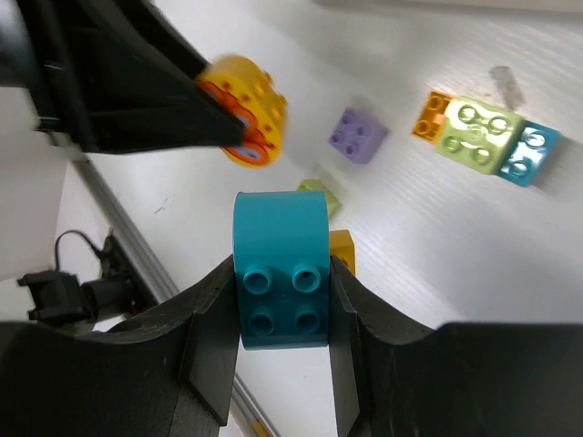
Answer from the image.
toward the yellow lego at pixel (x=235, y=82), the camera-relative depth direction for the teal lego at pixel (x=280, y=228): farther
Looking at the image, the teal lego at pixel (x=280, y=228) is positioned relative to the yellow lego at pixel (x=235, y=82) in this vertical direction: down.
